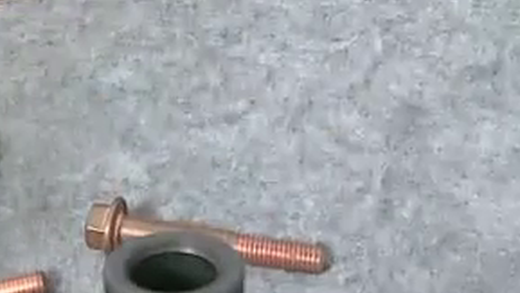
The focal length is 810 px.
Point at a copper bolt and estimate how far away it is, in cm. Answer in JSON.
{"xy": [110, 223], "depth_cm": 25.3}
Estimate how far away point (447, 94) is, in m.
0.278
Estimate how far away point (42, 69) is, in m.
0.307
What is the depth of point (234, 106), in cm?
28.7
